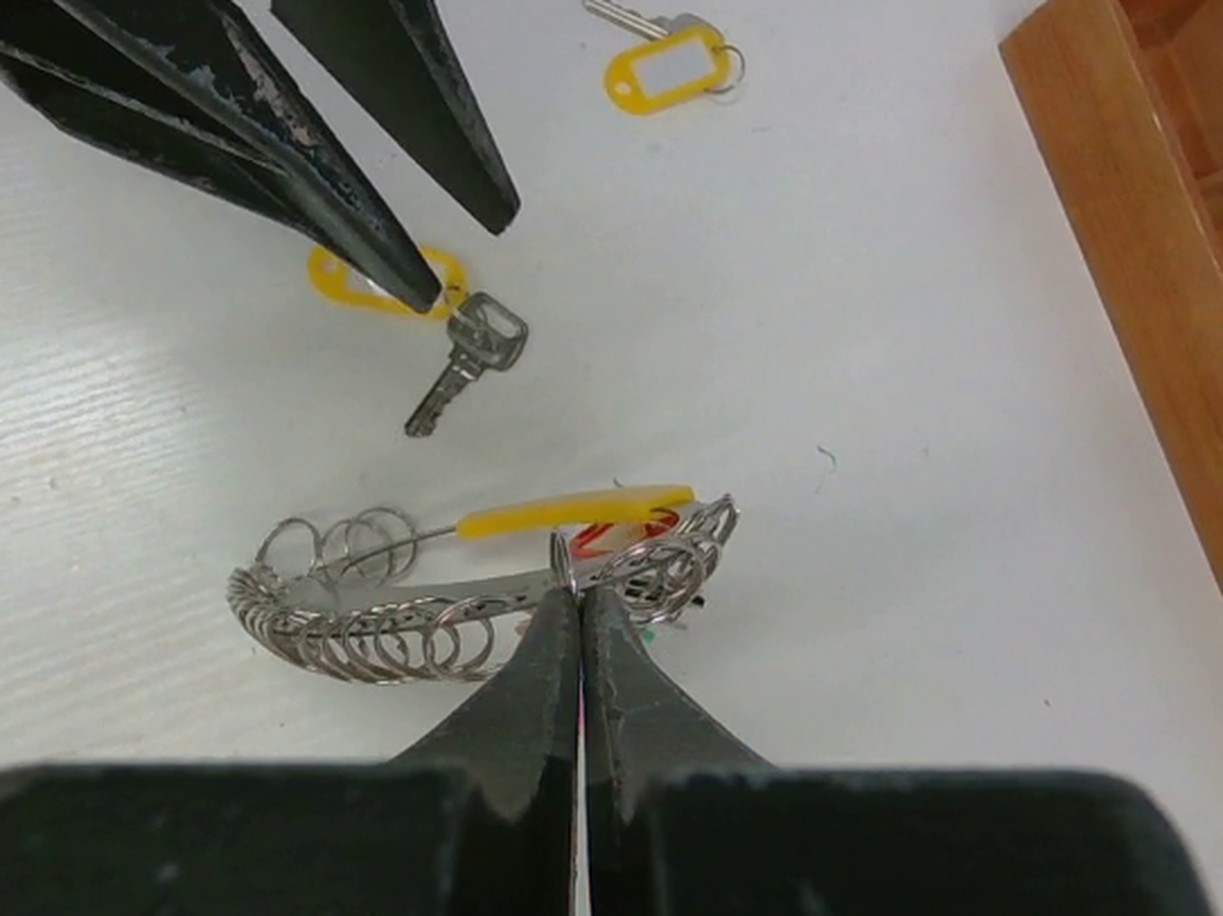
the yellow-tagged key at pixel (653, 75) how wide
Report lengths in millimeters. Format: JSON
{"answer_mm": 23}

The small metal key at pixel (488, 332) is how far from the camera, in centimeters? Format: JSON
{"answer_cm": 28.2}

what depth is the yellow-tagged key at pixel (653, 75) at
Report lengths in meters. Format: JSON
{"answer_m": 0.309}

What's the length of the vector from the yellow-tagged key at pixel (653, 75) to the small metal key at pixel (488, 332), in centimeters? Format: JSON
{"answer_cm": 11.4}

